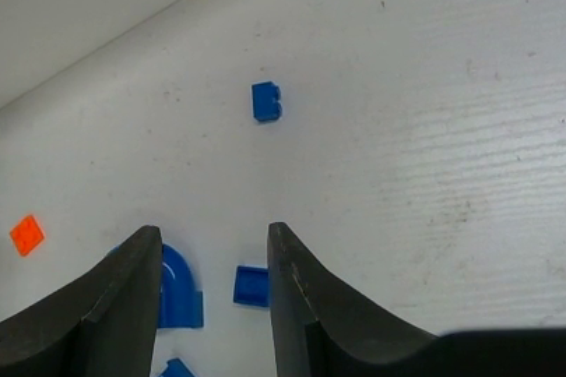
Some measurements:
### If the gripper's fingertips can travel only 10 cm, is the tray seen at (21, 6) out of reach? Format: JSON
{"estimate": true}

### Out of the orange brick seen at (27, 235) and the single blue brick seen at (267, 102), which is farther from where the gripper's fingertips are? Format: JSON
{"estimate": "orange brick"}

